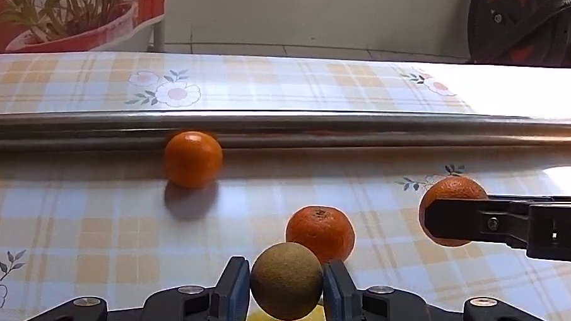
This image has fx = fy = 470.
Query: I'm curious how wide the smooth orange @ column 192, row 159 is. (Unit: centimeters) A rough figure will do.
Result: I'd estimate 4 centimeters.
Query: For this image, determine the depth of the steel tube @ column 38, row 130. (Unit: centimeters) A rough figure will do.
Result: Looks like 29 centimeters.
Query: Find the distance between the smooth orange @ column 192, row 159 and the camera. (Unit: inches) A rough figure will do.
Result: Roughly 12 inches from the viewpoint.
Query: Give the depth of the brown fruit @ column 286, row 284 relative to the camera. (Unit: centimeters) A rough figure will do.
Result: The camera is 14 centimeters from the brown fruit @ column 286, row 284.
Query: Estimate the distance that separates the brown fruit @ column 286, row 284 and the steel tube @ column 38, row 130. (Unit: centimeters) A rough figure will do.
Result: The distance is about 23 centimeters.
